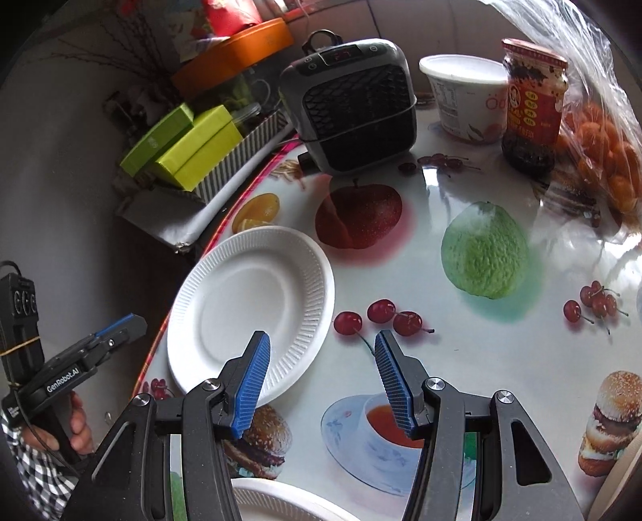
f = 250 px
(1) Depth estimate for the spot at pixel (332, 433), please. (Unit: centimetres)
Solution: 13.8 cm.
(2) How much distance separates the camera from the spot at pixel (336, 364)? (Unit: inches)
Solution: 6.4 in.
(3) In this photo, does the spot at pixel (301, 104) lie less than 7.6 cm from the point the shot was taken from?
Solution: No.
